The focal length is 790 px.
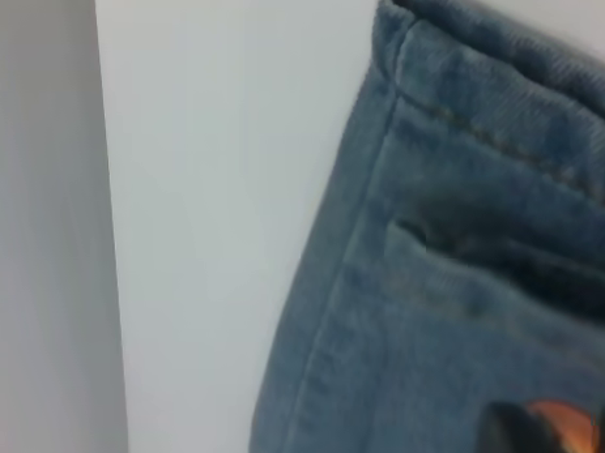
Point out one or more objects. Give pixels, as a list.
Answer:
- denim (429, 290)

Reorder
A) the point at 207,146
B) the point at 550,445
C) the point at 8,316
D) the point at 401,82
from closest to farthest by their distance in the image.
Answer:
the point at 550,445 < the point at 401,82 < the point at 207,146 < the point at 8,316

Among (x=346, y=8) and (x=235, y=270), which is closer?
(x=346, y=8)

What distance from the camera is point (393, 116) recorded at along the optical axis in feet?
0.699

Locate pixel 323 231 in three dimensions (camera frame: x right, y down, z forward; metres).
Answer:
(0.007, 0.002, 0.264)

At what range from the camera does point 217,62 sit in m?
0.256

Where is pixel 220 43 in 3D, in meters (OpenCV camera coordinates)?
(-0.026, -0.057, 0.250)

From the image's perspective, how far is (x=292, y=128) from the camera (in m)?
0.247

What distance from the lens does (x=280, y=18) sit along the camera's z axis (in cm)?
22.5

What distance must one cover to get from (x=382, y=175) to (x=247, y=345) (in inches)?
5.56

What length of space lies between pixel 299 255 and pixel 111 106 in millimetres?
105

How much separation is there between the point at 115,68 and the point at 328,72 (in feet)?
0.374

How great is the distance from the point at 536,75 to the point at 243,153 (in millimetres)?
117

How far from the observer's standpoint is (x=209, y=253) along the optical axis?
0.325 metres

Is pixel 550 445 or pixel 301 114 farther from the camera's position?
pixel 301 114

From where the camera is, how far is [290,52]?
230 millimetres

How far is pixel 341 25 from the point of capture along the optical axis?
21.2 centimetres

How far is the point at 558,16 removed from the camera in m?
0.169
